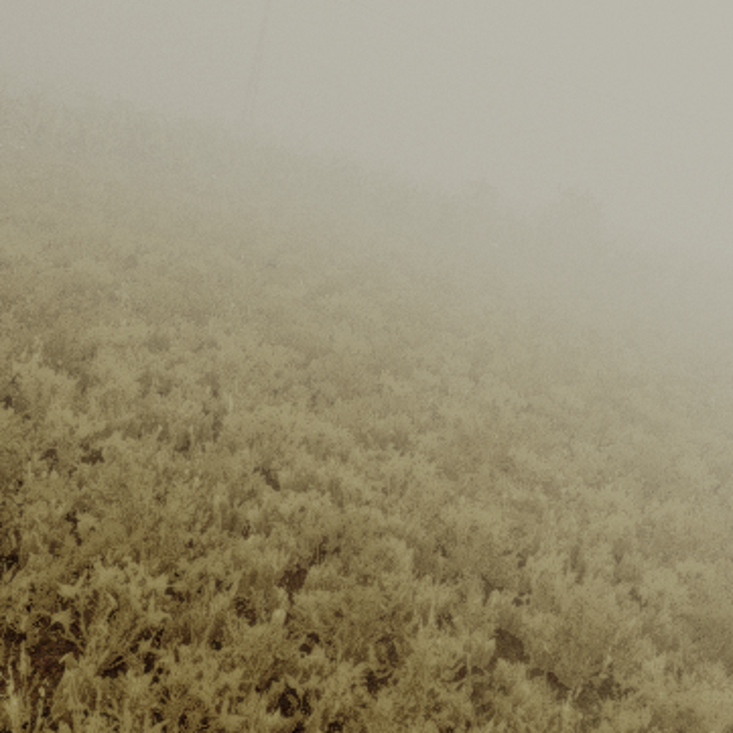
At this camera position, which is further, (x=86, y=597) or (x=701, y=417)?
(x=701, y=417)

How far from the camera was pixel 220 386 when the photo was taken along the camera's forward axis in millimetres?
8732

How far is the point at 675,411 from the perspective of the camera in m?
10.9

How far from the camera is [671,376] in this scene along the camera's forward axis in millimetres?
12935

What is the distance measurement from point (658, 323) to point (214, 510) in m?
16.1

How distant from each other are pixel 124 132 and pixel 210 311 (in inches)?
614

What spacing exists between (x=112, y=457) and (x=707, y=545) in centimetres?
626

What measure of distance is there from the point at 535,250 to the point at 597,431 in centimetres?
1690

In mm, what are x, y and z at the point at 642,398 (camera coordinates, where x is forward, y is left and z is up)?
(11617, -5092, -559)

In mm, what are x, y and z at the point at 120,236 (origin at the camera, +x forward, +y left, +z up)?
(12772, 4659, 2567)

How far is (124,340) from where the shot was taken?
8.51 metres

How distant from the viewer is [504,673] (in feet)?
16.9

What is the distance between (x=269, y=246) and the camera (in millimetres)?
14750

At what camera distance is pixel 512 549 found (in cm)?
620

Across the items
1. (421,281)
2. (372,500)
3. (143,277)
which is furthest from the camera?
(421,281)

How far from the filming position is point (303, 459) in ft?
22.2

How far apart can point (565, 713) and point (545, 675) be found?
2.23 ft

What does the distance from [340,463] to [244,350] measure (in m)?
3.20

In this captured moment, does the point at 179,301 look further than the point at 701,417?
No

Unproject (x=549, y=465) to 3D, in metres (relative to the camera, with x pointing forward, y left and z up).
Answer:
(8.11, -2.31, -1.21)

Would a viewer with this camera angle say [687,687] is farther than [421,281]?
No

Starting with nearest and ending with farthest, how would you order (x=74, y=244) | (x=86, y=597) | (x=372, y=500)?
1. (x=86, y=597)
2. (x=372, y=500)
3. (x=74, y=244)
